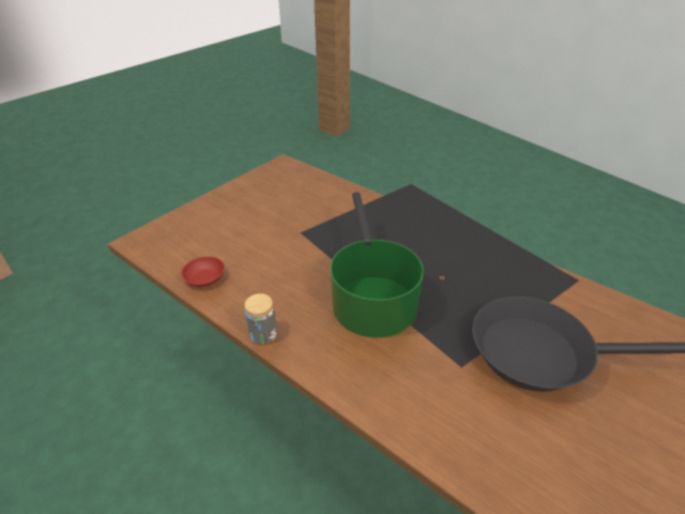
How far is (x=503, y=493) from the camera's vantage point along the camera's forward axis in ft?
2.519

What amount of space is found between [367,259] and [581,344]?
48.8 cm

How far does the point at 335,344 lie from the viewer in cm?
101.1

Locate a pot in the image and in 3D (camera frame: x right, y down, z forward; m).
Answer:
(375,280), at (0.079, 0.056, 1.160)

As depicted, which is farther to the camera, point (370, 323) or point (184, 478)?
point (184, 478)

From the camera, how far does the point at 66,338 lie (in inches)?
82.76

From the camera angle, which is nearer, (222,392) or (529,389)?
(529,389)

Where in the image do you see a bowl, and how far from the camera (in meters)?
(202, 271), 1.191 meters

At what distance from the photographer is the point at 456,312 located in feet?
3.543

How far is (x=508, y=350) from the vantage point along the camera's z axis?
98.8 cm

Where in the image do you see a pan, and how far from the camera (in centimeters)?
(545, 344), 100.0 centimeters

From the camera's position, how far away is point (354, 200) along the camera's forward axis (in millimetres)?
1192

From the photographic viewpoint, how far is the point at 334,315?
1075 mm

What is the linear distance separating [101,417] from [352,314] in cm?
132.2

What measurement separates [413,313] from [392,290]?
0.111 meters

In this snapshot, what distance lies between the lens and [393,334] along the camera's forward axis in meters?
1.026

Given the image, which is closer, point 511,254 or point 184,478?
point 511,254

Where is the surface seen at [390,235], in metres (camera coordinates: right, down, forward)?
(0.131, -0.060, 1.308)

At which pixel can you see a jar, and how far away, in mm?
[260, 318], 962 mm

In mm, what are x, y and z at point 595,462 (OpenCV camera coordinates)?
(428, 346, 807)

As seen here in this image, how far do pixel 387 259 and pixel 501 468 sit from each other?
50.3cm
